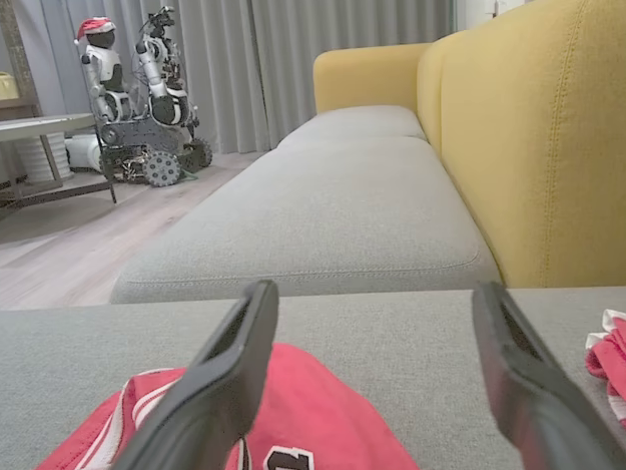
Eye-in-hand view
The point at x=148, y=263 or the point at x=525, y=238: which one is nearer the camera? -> The point at x=525, y=238.
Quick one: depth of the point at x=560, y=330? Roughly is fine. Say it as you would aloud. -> Fifteen inches.
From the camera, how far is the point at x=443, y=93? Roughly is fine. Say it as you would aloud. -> Fifty-seven inches.
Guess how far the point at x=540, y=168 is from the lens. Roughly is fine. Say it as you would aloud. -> Twenty-two inches.
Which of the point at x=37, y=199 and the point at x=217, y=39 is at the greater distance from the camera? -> The point at x=217, y=39.
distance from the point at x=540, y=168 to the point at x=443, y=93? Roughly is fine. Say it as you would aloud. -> Thirty-eight inches.
